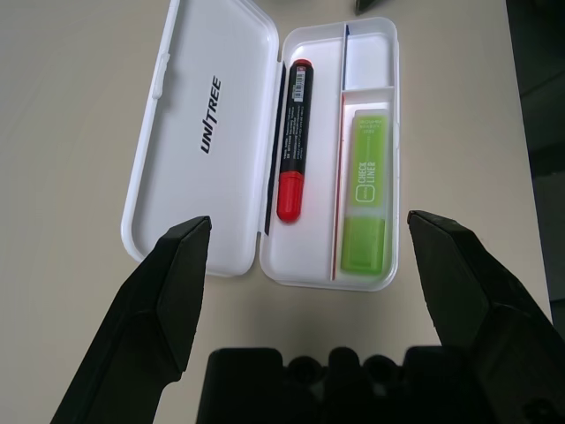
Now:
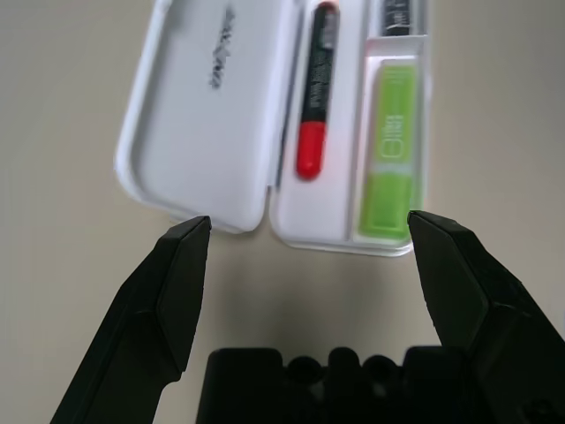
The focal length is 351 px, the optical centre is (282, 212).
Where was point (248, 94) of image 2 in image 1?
[236, 151]
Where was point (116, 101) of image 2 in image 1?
[124, 158]
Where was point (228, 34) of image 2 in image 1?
[214, 103]
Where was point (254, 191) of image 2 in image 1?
[246, 237]
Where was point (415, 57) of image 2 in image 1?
[386, 106]
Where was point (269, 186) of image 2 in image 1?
[259, 232]
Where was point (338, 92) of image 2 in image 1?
[318, 142]
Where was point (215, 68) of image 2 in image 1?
[204, 135]
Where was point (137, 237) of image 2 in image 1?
hidden
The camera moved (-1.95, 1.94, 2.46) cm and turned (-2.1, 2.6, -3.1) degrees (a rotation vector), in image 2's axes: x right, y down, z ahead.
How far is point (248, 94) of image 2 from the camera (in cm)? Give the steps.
Match in image 1: (236, 151)
Lens distortion: small
Corrected for the turn = (236, 151) rotated by (2.1, -2.6, 3.1) degrees = (223, 134)
Disparity in y = 134 - 94 = 40 px
Pixels from centre = 134 - 212 = -78 px
Depth = (focal length · move down - pixels from centre · move ahead) / disparity = (351 · 1.94 - (-78) · 2.46) / 40 = (680.94 - (-191.88)) / 40 = 872.82 / 40 = 21.8 cm
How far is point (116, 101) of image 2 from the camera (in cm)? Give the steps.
Match in image 1: (124, 158)
Lens distortion: small
Corrected for the turn = (124, 158) rotated by (2.1, -2.6, 3.1) degrees = (107, 134)
Disparity in y = 134 - 101 = 33 px
Pixels from centre = 134 - 212 = -78 px
Depth = (focal length · move down - pixels from centre · move ahead) / disparity = (351 · 1.94 - (-78) · 2.46) / 33 = (680.94 - (-191.88)) / 33 = 872.82 / 33 = 26.4 cm
